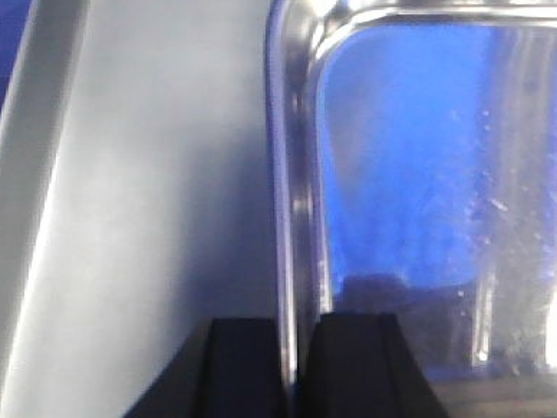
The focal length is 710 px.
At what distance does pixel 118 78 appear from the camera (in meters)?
0.201

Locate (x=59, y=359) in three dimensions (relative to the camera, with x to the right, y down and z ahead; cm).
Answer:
(-5.3, 3.6, 17.5)

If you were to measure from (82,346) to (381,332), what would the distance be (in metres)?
0.096

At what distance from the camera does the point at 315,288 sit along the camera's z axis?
15.2 cm

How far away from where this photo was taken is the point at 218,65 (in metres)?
0.203

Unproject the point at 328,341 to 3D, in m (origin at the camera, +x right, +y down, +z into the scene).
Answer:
(0.007, 0.019, 0.102)

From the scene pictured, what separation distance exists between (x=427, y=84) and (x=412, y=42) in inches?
0.51

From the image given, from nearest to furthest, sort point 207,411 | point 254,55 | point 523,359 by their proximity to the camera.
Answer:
point 207,411, point 523,359, point 254,55

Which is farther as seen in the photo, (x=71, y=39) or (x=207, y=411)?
(x=71, y=39)

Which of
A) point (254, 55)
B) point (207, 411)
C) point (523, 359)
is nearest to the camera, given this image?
point (207, 411)

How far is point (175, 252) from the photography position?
0.185 meters

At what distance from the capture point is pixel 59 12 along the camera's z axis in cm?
19.9

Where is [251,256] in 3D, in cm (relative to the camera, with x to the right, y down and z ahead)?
(-0.7, 1.2, 18.5)

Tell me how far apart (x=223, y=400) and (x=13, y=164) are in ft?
0.354

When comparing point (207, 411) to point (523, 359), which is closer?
point (207, 411)

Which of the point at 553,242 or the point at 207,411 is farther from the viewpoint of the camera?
the point at 553,242

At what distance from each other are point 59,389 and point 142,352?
21 millimetres

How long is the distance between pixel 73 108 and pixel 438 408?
0.142m

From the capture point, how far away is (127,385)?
17.4 cm

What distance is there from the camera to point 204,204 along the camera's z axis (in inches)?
7.48

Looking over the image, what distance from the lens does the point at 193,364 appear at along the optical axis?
0.324 ft

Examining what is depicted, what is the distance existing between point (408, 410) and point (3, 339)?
0.116 m

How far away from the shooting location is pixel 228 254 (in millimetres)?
185
